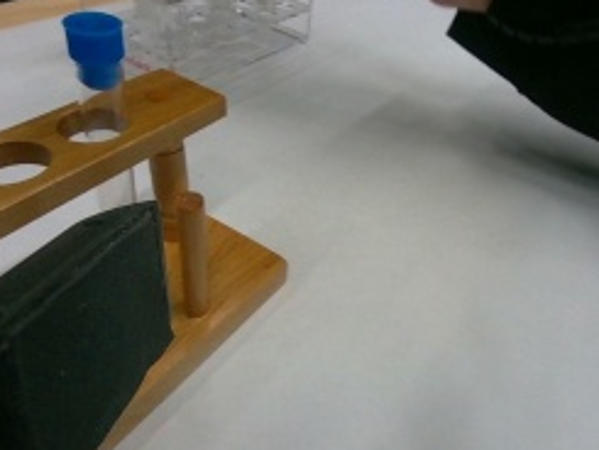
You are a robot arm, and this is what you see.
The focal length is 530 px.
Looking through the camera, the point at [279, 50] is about 44.4 cm away.
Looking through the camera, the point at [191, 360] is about 21.3 cm away.
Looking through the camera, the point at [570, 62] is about 28.0 cm away.
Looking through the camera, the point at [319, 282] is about 25.4 cm away.
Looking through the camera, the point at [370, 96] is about 39.5 cm away.
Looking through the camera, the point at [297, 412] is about 20.5 cm away.
